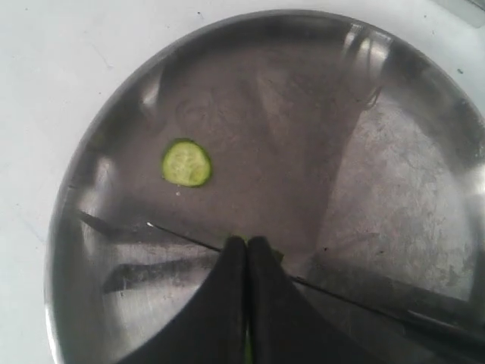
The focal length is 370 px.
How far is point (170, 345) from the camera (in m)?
0.064
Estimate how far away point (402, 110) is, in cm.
23.7
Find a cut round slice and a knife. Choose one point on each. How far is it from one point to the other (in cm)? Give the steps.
Cut round slice: pixel (187, 162), depth ≈ 19.6 cm
Knife: pixel (341, 296), depth ≈ 21.1 cm
Offset across the image ≈ 11.3 cm
Depth offset = 21.1 − 19.6 = 1.5 cm
Total distance = √(offset across the image² + depth offset²) = √(11.3² + 1.5²) = 11.4 cm
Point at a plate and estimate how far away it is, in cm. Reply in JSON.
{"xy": [364, 152], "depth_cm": 22.9}
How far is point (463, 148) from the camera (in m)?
0.242
